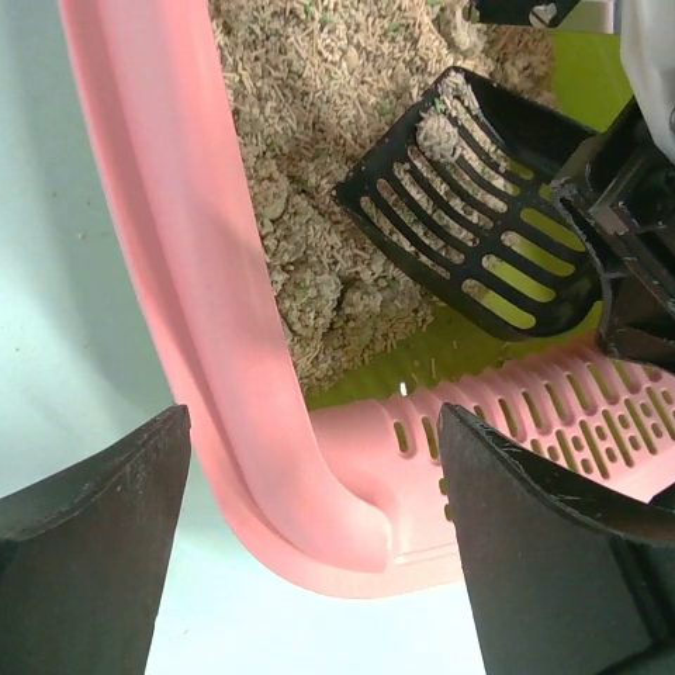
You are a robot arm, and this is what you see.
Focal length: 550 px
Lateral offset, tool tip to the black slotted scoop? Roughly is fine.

Roughly 6 cm to the right for the black slotted scoop.

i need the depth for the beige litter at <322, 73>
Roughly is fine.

Approximately 26 cm.

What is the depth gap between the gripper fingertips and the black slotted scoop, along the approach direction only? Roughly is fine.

14 cm more.

